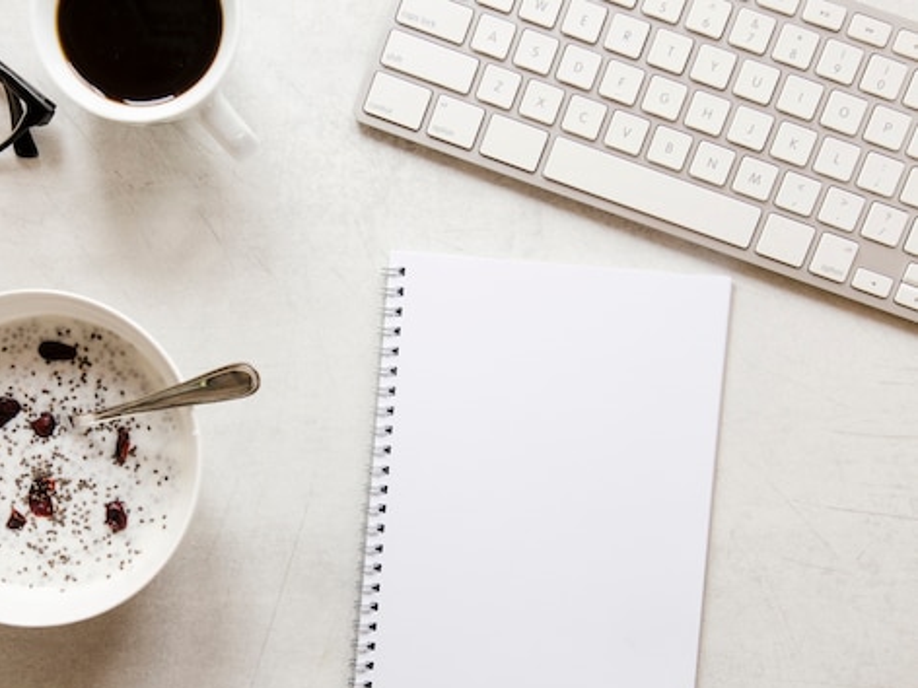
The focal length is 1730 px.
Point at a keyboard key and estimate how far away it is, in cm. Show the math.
Pixel: (652, 193)
Edges: (549, 156), (755, 228)
Size in the image = sqrt((755 - 549)^2 + (228 - 156)^2) = 218 px
Real size: about 9.4 cm
Depth = focal length * real size / size in the image = 1730 * 9.4 / 218 = 74.6 cm
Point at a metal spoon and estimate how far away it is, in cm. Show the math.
Pixel: (183, 395)
Edges: (72, 422), (257, 376)
Size in the image = sqrt((257 - 72)^2 + (422 - 376)^2) = 191 px
Real size: about 7.3 cm
Depth = focal length * real size / size in the image = 1730 * 7.3 / 191 = 66.1 cm
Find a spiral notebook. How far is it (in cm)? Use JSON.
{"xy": [539, 502], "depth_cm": 75.5}
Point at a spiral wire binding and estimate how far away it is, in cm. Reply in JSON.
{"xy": [376, 502], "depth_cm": 75.1}
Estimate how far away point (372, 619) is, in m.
0.753
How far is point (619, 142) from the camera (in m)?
0.740
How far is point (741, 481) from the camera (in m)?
0.763
